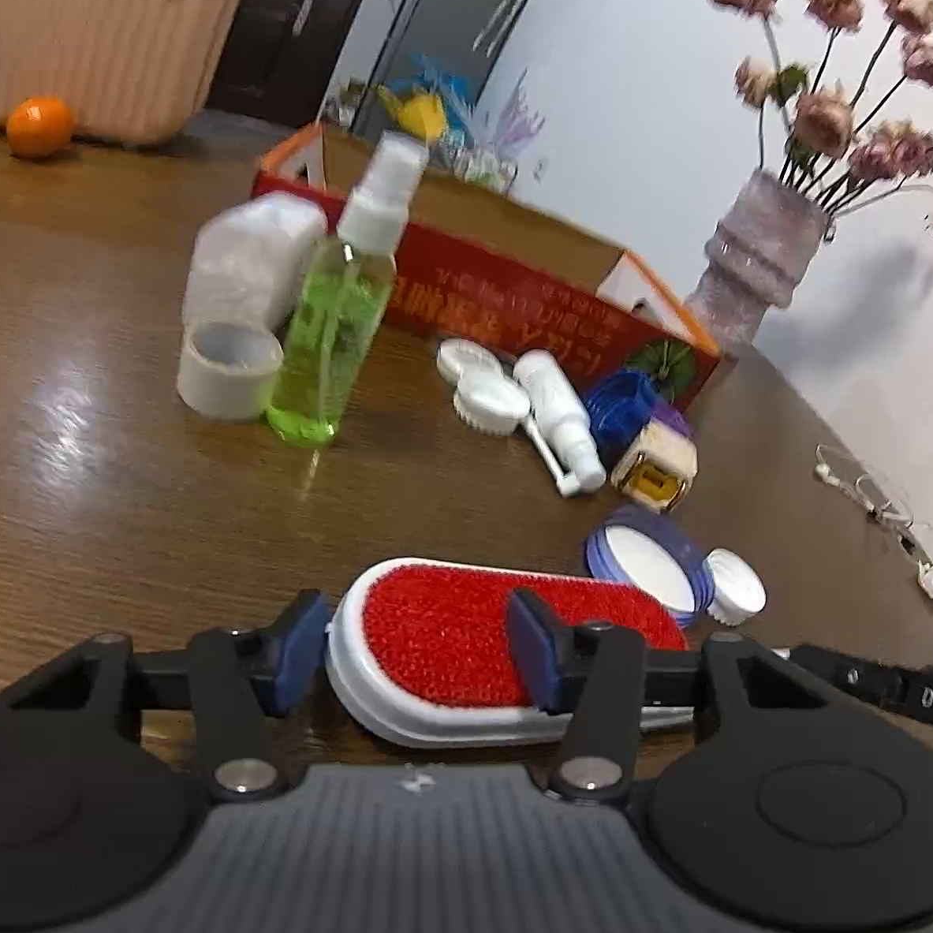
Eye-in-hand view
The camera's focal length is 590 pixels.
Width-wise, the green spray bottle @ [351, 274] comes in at 0.033 m.
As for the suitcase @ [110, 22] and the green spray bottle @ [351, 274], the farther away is the suitcase.
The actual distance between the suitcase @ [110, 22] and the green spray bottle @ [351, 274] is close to 0.450 m.
